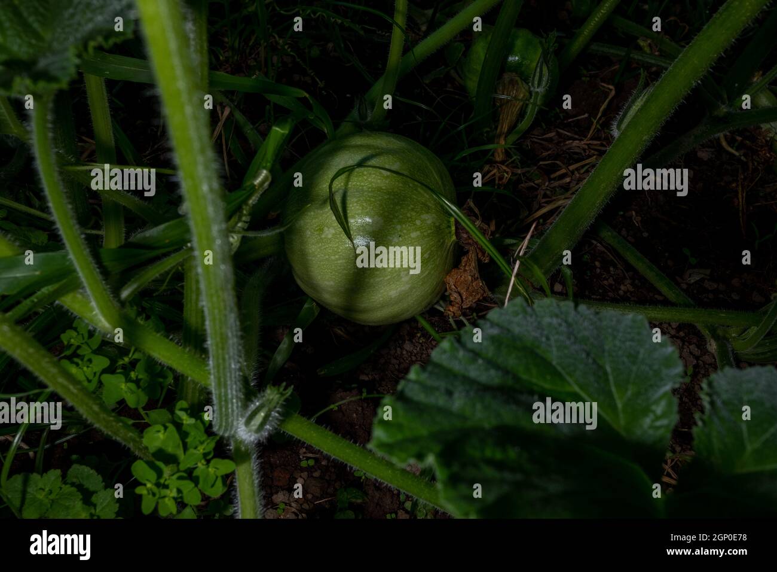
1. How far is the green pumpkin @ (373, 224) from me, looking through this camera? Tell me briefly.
The green pumpkin @ (373, 224) appears at a camera distance of 34.6 in.
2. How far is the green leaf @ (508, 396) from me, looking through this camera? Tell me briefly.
The green leaf @ (508, 396) appears at a camera distance of 25.0 in.
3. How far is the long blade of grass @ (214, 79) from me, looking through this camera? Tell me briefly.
The long blade of grass @ (214, 79) appears at a camera distance of 33.2 in.
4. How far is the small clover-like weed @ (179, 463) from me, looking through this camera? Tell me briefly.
The small clover-like weed @ (179, 463) appears at a camera distance of 30.9 in.
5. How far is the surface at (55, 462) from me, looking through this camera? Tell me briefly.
The surface at (55, 462) appears at a camera distance of 34.5 in.
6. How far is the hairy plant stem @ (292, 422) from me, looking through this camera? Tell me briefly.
The hairy plant stem @ (292, 422) appears at a camera distance of 29.6 in.
